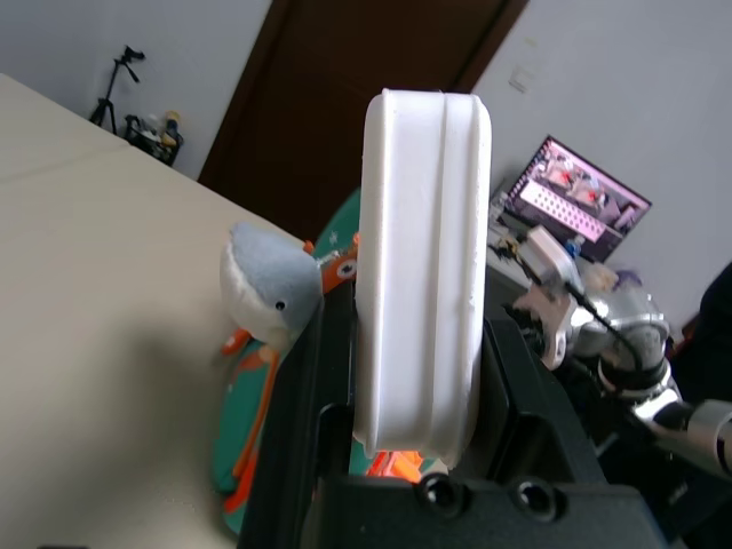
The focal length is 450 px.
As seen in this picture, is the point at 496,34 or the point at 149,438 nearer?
the point at 149,438

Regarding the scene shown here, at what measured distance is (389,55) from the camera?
255.4 centimetres

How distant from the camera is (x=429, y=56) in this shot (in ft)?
8.39

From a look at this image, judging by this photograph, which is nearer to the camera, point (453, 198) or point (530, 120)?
point (453, 198)

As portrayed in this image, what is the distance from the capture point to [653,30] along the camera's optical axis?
2.50m

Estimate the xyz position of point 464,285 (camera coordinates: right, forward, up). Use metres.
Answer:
(0.022, 0.099, -0.002)

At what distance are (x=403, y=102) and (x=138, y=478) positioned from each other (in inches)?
14.08

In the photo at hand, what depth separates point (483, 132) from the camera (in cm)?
9.8

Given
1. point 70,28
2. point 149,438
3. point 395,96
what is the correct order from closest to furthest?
point 395,96
point 149,438
point 70,28

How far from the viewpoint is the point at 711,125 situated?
2688mm

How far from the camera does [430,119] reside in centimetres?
9.8

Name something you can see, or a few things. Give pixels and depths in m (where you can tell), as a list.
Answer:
- grey plush charm (269, 292)
- case (419, 263): 0.099 m

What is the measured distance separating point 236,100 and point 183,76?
0.35m

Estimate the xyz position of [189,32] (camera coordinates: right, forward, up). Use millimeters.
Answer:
(-1000, 2572, 1405)

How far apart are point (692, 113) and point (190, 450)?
332.0 centimetres

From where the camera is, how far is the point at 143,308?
0.48 meters

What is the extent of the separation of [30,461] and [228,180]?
277.2 cm

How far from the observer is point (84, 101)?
270.5 centimetres
